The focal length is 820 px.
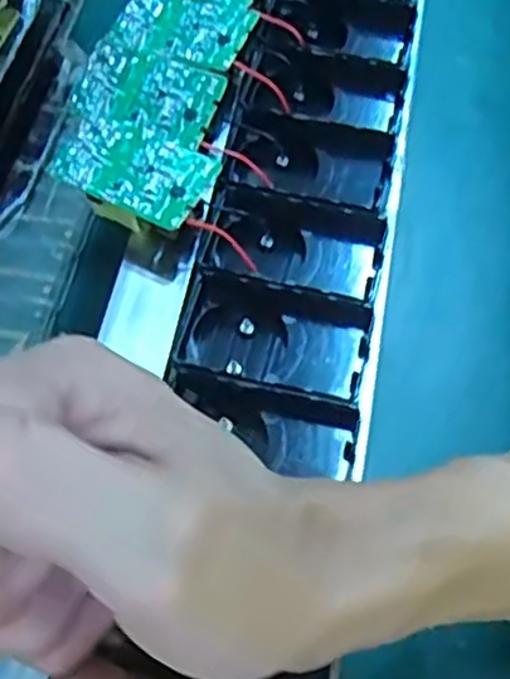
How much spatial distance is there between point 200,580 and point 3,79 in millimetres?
314

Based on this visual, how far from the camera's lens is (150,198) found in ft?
1.059

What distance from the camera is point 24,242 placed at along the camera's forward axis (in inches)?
16.36

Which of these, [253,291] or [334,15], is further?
[334,15]

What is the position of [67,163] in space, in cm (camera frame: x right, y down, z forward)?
(-7.6, -7.2, 33.7)

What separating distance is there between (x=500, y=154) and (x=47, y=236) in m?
0.245

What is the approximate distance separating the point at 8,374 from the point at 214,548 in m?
0.059

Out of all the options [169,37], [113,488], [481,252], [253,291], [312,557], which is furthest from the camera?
[481,252]

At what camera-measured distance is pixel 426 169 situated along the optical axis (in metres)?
0.431

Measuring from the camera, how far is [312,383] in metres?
0.333

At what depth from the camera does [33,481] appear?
0.146m

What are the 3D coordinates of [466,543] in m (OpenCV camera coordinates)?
(0.054, 0.052, 0.204)

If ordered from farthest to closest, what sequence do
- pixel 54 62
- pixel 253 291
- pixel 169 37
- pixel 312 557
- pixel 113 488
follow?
1. pixel 54 62
2. pixel 169 37
3. pixel 253 291
4. pixel 312 557
5. pixel 113 488

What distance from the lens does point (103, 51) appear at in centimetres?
36.4

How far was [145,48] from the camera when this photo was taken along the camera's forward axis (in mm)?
364

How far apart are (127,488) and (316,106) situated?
281mm

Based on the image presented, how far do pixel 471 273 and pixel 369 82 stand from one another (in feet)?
0.350

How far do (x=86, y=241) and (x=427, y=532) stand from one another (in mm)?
268

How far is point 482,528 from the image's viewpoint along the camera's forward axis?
8.21 inches

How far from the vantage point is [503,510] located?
0.700ft

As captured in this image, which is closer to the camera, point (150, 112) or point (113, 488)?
point (113, 488)

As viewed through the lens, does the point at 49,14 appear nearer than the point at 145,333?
No

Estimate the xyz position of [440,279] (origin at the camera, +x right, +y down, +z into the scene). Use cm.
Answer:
(9.3, -3.0, 40.7)
